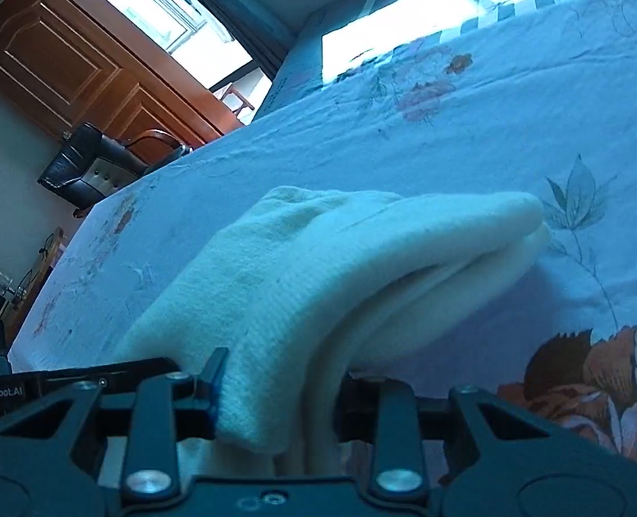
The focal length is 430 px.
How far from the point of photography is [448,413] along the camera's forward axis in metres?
0.089

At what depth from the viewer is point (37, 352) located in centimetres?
75.4

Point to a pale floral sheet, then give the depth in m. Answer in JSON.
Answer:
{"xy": [544, 112], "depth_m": 0.270}

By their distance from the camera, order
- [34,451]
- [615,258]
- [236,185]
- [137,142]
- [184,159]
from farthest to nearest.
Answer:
[137,142] > [184,159] > [236,185] > [615,258] > [34,451]

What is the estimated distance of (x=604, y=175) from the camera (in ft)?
0.691

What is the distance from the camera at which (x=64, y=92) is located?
2.114 meters

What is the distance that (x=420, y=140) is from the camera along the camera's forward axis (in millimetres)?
346

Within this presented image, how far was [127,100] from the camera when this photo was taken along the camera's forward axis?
2408 millimetres

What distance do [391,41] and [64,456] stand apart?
4.245 feet

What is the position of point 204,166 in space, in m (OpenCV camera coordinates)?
(-0.183, -0.150, 0.660)

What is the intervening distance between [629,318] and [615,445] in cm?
6.1

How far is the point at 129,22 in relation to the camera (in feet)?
7.910

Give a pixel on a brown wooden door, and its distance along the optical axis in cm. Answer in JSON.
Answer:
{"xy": [59, 61], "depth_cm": 206.6}

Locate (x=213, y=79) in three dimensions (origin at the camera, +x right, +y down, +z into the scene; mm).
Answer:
(-993, -1758, 3819)

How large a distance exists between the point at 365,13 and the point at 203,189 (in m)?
1.220

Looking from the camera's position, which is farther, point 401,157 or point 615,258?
point 401,157

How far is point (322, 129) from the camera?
0.469 metres

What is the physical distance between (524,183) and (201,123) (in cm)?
286.8

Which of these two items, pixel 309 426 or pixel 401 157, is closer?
pixel 309 426
